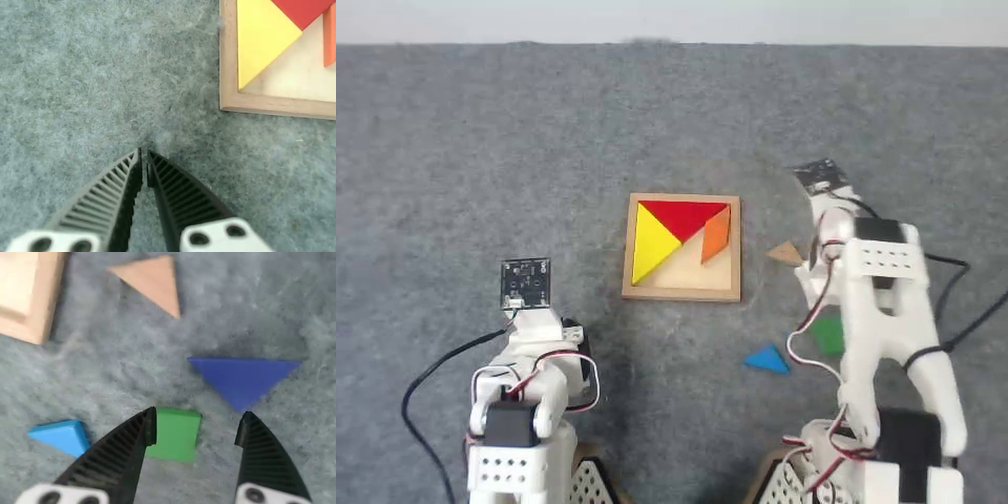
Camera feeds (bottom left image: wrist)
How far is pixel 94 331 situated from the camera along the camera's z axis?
5.69 inches

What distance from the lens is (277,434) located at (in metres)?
0.17

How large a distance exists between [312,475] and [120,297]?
0.19 m

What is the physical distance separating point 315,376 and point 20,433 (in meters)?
0.20

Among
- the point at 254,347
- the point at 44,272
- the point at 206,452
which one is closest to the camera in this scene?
the point at 44,272

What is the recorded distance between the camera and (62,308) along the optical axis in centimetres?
14.1

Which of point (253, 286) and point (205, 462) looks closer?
point (253, 286)

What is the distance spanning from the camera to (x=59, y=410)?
16.2 cm

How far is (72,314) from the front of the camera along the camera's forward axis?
0.14m

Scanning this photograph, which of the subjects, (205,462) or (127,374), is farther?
(205,462)

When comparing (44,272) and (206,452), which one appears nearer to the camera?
(44,272)

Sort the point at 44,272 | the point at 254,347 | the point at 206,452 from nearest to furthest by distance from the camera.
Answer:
the point at 44,272, the point at 254,347, the point at 206,452

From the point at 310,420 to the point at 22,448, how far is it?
0.668 feet

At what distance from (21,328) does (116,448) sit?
0.09 m

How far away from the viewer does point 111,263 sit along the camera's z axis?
5.19 inches

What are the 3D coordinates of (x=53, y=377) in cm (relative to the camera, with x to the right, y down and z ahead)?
(-7.2, 0.1, 15.4)

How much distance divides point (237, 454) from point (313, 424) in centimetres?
5.6

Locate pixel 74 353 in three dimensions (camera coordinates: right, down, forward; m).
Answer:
(-0.056, -0.014, 0.149)

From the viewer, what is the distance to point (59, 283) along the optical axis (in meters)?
0.14

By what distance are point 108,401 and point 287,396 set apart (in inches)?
4.66

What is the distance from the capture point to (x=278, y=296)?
137 millimetres

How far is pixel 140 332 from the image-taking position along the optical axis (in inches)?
5.70

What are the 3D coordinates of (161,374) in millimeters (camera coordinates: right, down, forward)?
(-2, 0, 154)
